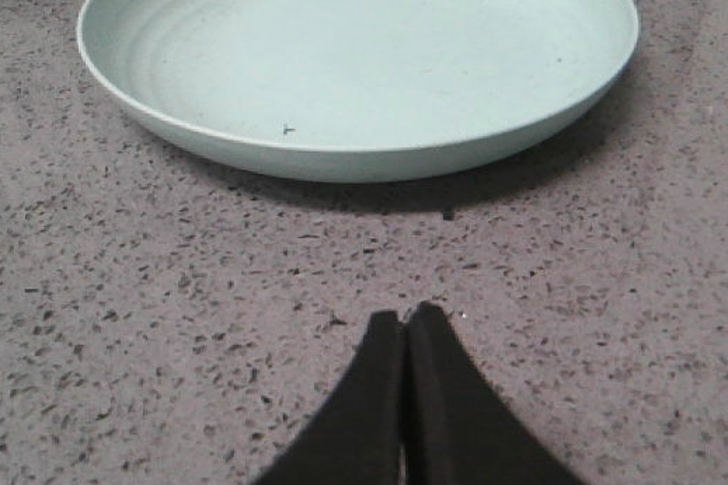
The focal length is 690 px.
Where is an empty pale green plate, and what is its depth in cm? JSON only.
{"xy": [354, 34], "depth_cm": 28.7}
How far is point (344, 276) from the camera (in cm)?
18.3
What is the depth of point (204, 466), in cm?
14.1
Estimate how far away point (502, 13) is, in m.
0.304
